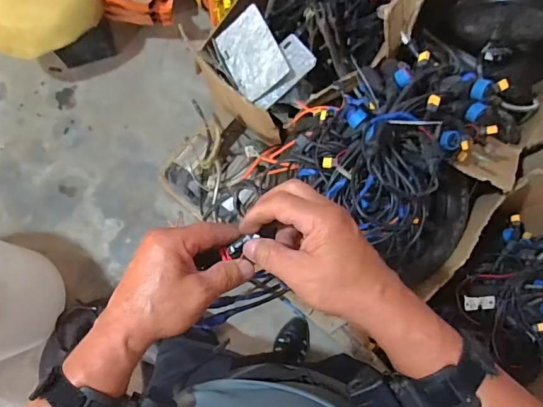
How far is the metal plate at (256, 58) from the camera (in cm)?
95.2
